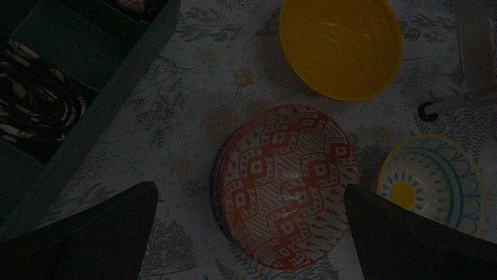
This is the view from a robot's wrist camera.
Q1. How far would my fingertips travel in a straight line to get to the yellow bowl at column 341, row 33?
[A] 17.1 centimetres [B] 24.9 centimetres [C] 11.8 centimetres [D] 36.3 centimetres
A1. B

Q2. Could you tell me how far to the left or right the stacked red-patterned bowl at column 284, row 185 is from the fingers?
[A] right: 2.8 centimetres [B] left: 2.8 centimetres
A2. A

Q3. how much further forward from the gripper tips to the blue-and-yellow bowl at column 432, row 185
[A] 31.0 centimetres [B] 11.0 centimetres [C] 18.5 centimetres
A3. B

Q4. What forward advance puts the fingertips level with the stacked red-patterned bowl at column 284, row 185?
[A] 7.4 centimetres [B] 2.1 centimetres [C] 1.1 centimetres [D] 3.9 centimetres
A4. A

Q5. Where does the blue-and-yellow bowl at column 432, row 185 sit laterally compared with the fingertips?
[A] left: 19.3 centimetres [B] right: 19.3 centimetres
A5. B

